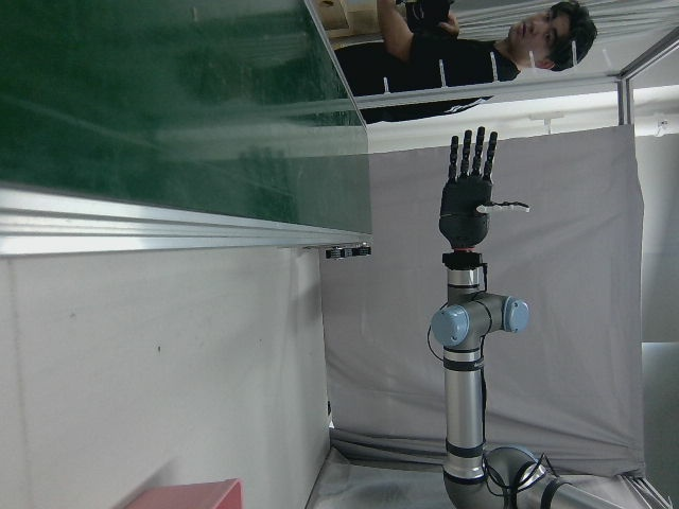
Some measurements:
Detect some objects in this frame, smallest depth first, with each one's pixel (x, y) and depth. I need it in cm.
green chalkboard: [232, 107]; 30.2 cm
gray curtain: [567, 387]; 143.5 cm

